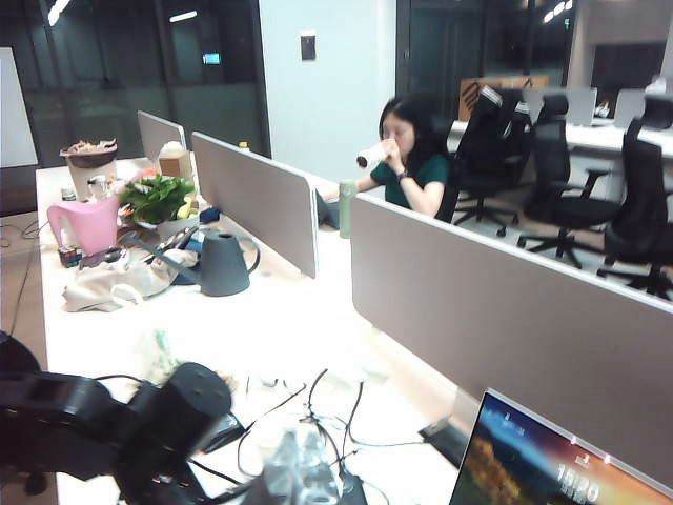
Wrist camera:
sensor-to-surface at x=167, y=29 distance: 420 cm
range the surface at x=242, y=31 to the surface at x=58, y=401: 452 cm
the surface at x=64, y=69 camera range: 405 cm
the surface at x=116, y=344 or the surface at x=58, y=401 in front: the surface at x=58, y=401
